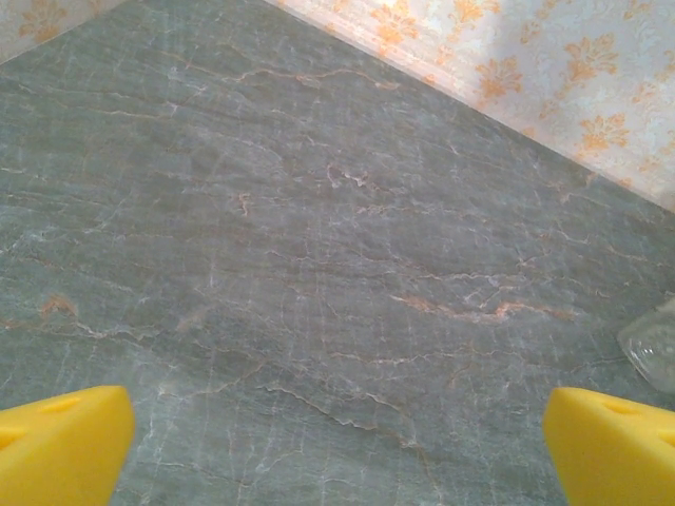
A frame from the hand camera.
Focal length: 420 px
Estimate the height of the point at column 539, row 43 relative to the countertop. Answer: 87 mm.
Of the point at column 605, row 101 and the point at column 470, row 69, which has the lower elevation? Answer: The point at column 470, row 69.
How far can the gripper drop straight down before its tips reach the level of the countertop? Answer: 159 mm.
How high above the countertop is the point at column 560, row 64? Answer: 79 mm.
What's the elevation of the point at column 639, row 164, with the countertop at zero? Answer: 24 mm.
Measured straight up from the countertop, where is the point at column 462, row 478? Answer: 0 mm.
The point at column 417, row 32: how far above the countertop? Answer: 38 mm.
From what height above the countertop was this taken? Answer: 251 mm.
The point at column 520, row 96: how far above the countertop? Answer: 29 mm.
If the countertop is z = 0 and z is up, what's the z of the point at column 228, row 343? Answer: 0 mm.
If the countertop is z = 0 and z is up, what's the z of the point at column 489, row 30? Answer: 76 mm.
